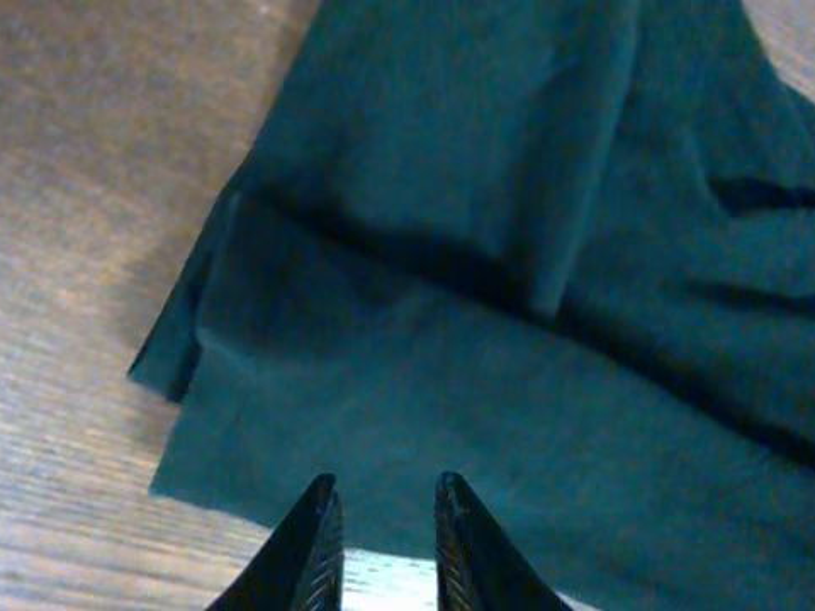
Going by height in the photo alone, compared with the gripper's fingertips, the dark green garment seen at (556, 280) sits higher.
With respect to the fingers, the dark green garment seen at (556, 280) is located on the right.
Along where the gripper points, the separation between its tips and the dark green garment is 7.1 cm.
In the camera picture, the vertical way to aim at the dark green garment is up.
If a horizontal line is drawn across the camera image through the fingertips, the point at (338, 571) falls below it.
